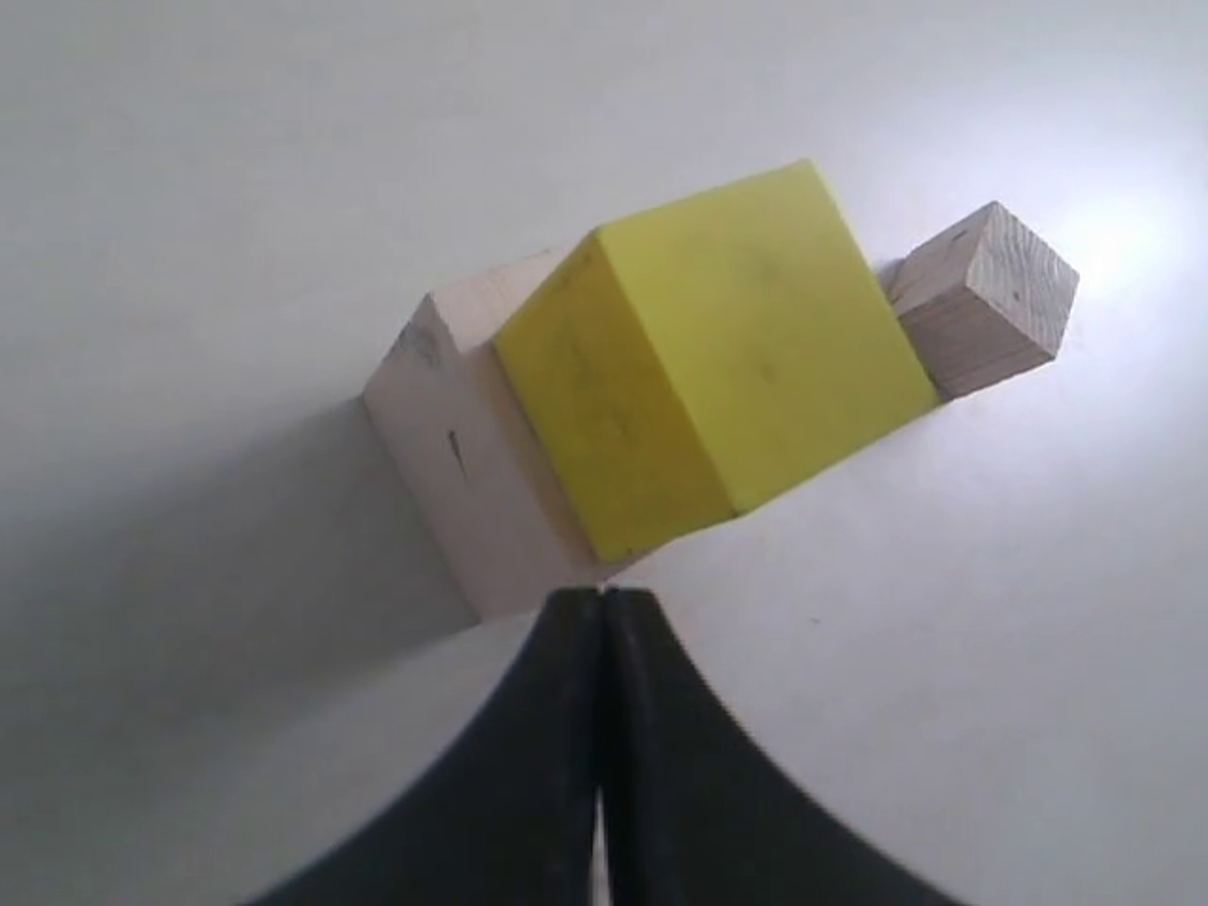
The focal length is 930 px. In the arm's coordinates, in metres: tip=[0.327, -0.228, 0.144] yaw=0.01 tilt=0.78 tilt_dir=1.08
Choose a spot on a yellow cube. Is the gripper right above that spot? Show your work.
Yellow cube: at (714, 348)
Where the gripper would land: (351, 684)
Gap right in the picture ≈ 0.035 m
Gap up in the picture ≈ 0.058 m
Picture right, in the arm's axes = (cos(yaw), sin(yaw)) = (cos(0.01), sin(0.01)) = (1.000, 0.010)
Picture up, in the arm's axes = (-sin(yaw), cos(yaw)) = (-0.010, 1.000)
Move = gap right · picture right + gap up · picture up = 0.035 · (1.000, 0.010) + 0.058 · (-0.010, 1.000) = (0.034, 0.058) m
Goal = tip + move = (0.327, -0.228) + (0.034, 0.058) = (0.361, -0.170) m
Length of the move = √(0.034² + 0.058²) = 0.067 m
Lined up (within 0.02 m)? 0.067 ≥ 0.02, so no
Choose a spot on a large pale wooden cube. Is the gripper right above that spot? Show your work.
Large pale wooden cube: at (455, 429)
Where the gripper would land: (351, 684)
Gap right in the picture ≈ 0.011 m
Gap up in the picture ≈ 0.061 m
Picture right, in the arm's axes = (cos(yaw), sin(yaw)) = (cos(0.01), sin(0.01)) = (1.000, 0.010)
Picture up, in the arm's axes = (-sin(yaw), cos(yaw)) = (-0.010, 1.000)
Move = gap right · picture right + gap up · picture up = 0.011 · (1.000, 0.010) + 0.061 · (-0.010, 1.000) = (0.010, 0.061) m
Goal = tip + move = (0.327, -0.228) + (0.010, 0.061) = (0.337, -0.167) m
Length of the move = √(0.010² + 0.061²) = 0.062 m
Lined up (within 0.02 m)? 0.062 ≥ 0.02, so no
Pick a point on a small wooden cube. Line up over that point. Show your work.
Small wooden cube: at (984, 293)
Where the gripper would land: (351, 684)
Gap right in the picture ≈ 0.213 m
Gap up in the picture ≈ 0.143 m
Picture right, in the arm's axes = (cos(yaw), sin(yaw)) = (cos(0.01), sin(0.01)) = (1.000, 0.010)
Picture up, in the arm's axes = (-sin(yaw), cos(yaw)) = (-0.010, 1.000)
Move = gap right · picture right + gap up · picture up = 0.213 · (1.000, 0.010) + 0.143 · (-0.010, 1.000) = (0.212, 0.145) m
Goal = tip + move = (0.327, -0.228) + (0.212, 0.145) = (0.539, -0.083) m
Length of the move = √(0.212² + 0.145²) = 0.257 m
Lined up before moving (within 0.02 m)? 0.257 ≥ 0.02, so no
